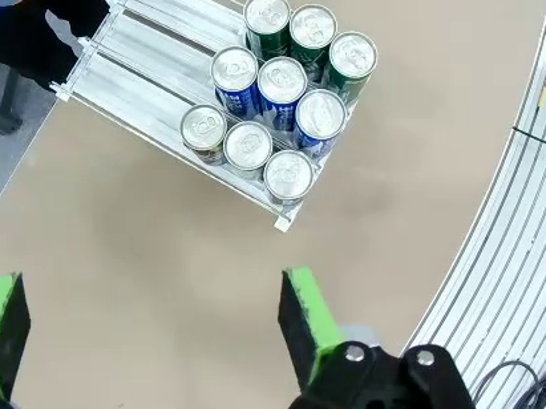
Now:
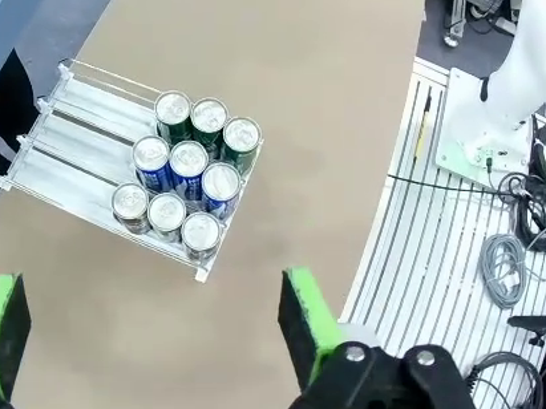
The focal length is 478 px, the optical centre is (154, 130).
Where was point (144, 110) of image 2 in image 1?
[231, 15]
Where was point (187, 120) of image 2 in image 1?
[285, 30]
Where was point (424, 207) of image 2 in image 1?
[540, 170]
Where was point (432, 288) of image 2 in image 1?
[534, 268]
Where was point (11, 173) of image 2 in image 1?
[71, 80]
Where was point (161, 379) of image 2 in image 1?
[220, 339]
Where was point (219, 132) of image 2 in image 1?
[325, 49]
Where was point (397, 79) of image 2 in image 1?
[532, 12]
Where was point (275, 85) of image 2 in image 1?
[392, 0]
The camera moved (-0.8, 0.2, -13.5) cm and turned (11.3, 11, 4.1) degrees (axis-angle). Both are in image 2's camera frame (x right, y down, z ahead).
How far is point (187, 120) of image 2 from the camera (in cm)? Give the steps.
Same point in image 1: (285, 30)
Lens distortion: small
Corrected for the turn = (285, 30) rotated by (-11.3, -11, -4.1) degrees = (184, 122)
Disparity in x = 184 - 187 = -3 px, too small to triangulate
Estimated depth ≈ 66.8 cm
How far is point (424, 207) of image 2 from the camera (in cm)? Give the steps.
Same point in image 1: (540, 170)
Lens distortion: too large to triangulate
Estimated depth ≈ 83.2 cm
